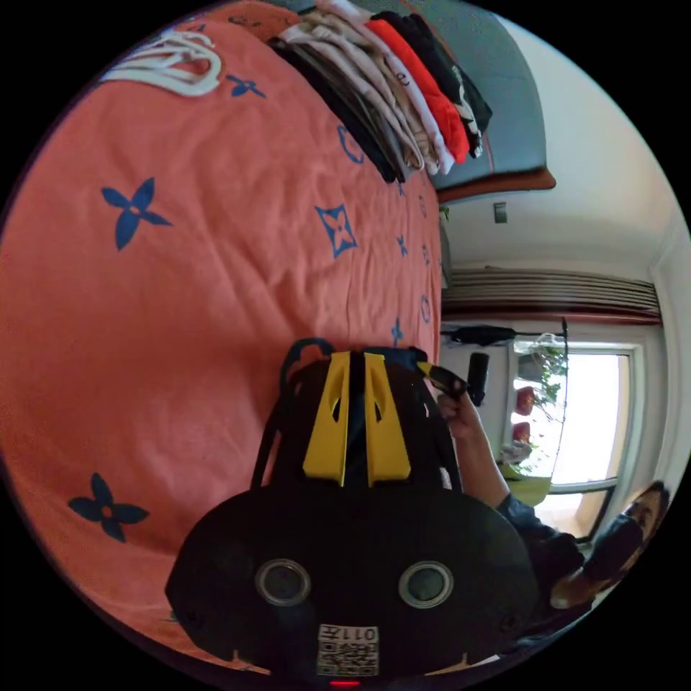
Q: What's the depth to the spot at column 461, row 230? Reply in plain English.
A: From where the picture was taken, the spot at column 461, row 230 is about 115.0 cm away.
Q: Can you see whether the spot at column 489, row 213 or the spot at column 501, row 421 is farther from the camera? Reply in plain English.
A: Of the spot at column 489, row 213 and the spot at column 501, row 421, the one sitting further away is the spot at column 501, row 421.
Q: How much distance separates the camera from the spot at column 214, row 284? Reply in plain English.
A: The z-distance from the camera to the spot at column 214, row 284 is 10.7 cm.
